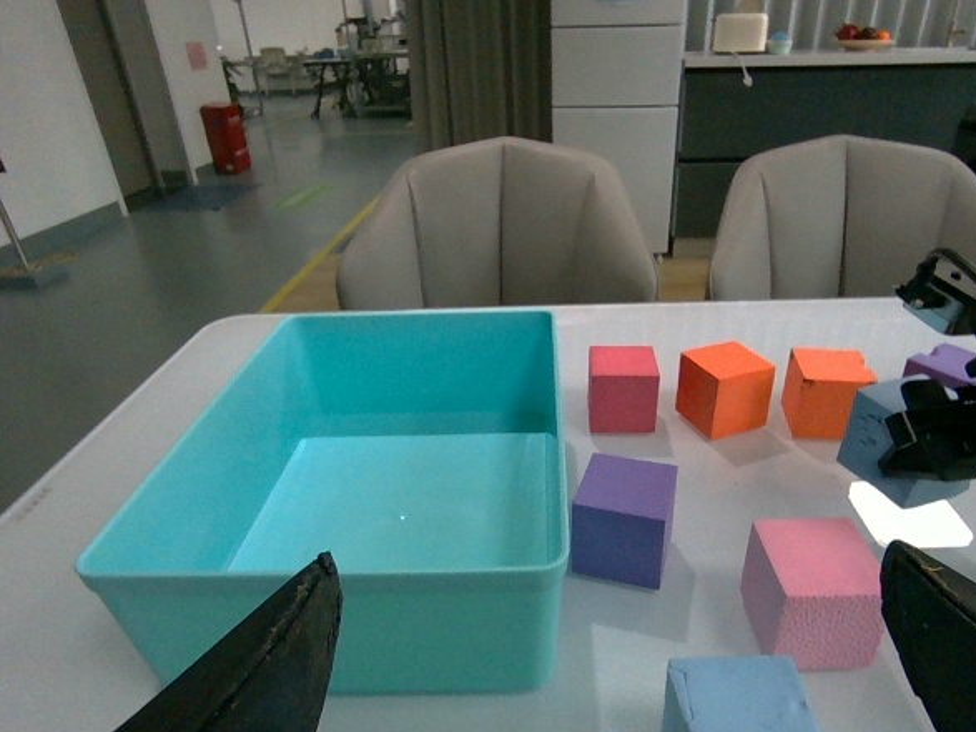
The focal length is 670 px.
**In this wrist-cam shot, is the purple cube @ (626, 494) on the left or the right side of the fingers? Use a full sentence.**
To center on the purple cube @ (626, 494), the arm must translate right.

**So how far away from us is the purple cube @ (626, 494) in this picture? Use a full sentence.**
The camera's distance to the purple cube @ (626, 494) comes out to 0.416 metres.

